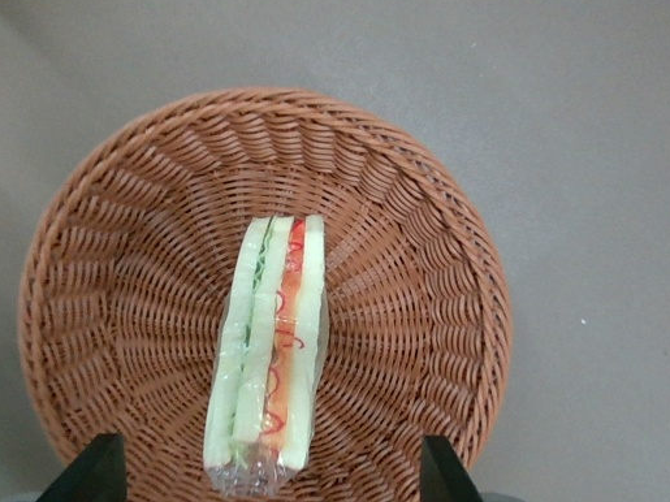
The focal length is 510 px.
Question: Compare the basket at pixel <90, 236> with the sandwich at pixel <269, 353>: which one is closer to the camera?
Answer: sandwich

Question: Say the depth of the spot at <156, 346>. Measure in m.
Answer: 0.333

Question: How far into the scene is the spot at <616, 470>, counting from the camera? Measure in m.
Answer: 0.353

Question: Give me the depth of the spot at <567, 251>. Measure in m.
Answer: 0.339

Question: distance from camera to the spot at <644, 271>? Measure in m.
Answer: 0.339

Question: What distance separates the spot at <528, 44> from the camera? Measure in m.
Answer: 0.327

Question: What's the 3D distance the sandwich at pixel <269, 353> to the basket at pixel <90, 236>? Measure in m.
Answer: 0.146

